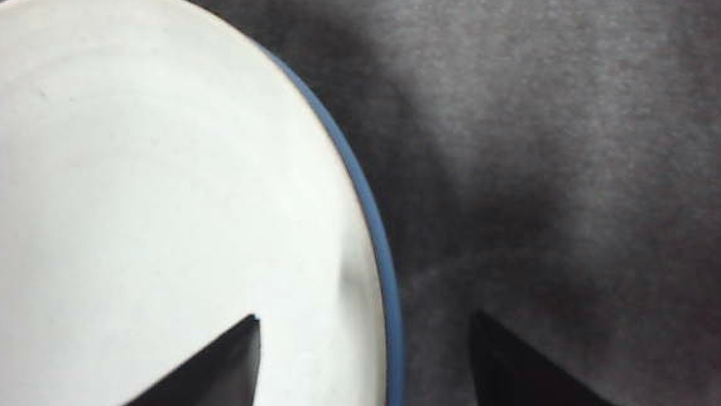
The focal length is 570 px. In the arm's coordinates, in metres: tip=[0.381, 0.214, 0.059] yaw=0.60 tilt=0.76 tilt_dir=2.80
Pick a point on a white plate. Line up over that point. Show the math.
White plate: pixel (154, 191)
Where the gripper would land: (370, 332)
Error right in the image: about -0.079 m
Error up in the image: about 0.041 m
Image right, in the arm's axes = (cos(yaw), sin(yaw)) = (cos(0.60), sin(0.60)) = (0.825, 0.565)
Image up, in the arm's axes = (-sin(yaw), cos(yaw)) = (-0.565, 0.825)
Move = error right * image right + error up * image up = -0.079 * (0.825, 0.565) + 0.041 * (-0.565, 0.825) = (-0.088, -0.011) m
New position = tip + move = (0.381, 0.214) + (-0.088, -0.011) = (0.293, 0.203) m
Distance to move = sqrt((-0.088)^2 + (-0.011)^2) = 0.089 m
Lined up to begin with (within 0.02 m)? 0.089 >= 0.02, so no
